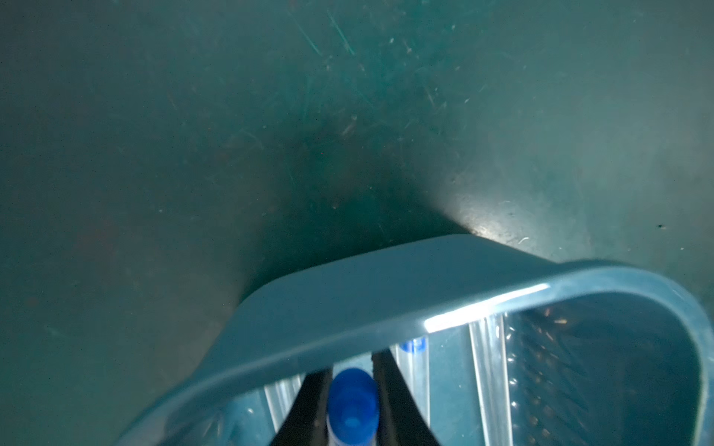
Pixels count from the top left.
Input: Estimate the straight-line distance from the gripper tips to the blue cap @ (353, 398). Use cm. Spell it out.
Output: two centimetres
